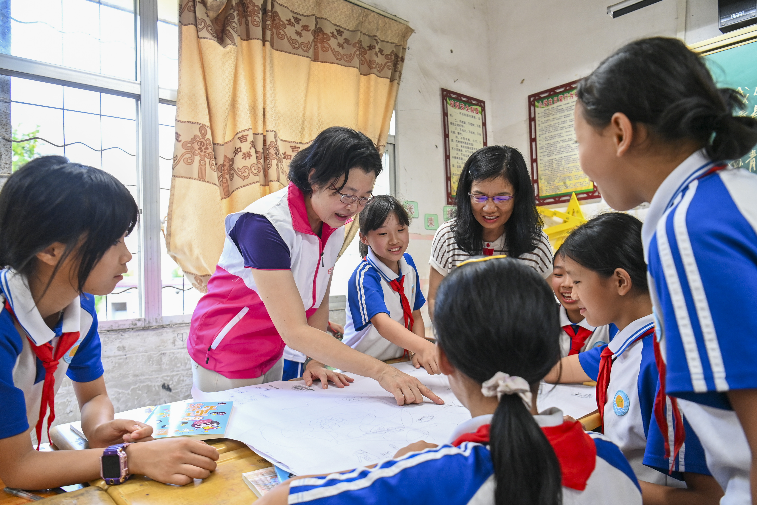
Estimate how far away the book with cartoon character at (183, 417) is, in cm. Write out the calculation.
Opposite edges: (146, 419), (228, 420)
True size ~ 18.1 cm
Size in the image = sqrt((228 - 146)**2 + (420 - 419)**2) = 82 px
Focal length ~ 460 px
Distance = focal length * true size / size in the image = 460 * 18.1 / 82 = 101.5 cm
